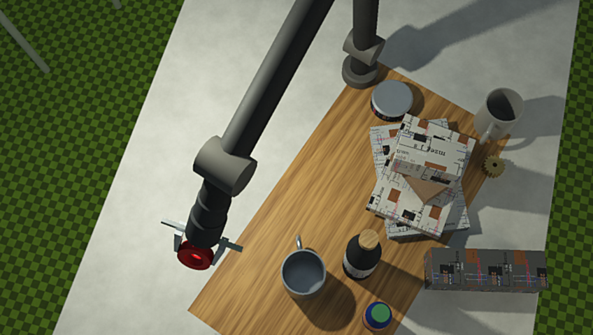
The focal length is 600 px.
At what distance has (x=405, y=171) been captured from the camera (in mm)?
1098

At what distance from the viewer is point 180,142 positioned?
1237 mm

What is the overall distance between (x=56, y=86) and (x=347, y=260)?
5.486 feet

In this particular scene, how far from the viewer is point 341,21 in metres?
1.325

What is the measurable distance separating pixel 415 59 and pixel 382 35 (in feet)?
0.297

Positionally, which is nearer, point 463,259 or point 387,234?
point 463,259

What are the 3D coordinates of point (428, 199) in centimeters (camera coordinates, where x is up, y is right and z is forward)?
(-5.8, 24.2, 110.0)

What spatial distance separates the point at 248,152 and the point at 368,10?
37.4 cm

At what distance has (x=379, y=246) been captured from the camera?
999mm

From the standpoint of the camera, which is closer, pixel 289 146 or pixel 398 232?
pixel 398 232

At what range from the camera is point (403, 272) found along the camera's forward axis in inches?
44.74

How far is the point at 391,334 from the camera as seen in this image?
1.099m

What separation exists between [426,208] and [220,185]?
0.500 meters

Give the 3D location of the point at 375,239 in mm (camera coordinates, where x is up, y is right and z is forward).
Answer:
(-111, 123, 925)

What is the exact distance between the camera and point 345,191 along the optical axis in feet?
3.914

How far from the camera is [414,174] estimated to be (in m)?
1.100

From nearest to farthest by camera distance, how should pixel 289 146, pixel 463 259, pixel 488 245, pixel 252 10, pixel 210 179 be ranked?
pixel 210 179 < pixel 463 259 < pixel 488 245 < pixel 289 146 < pixel 252 10
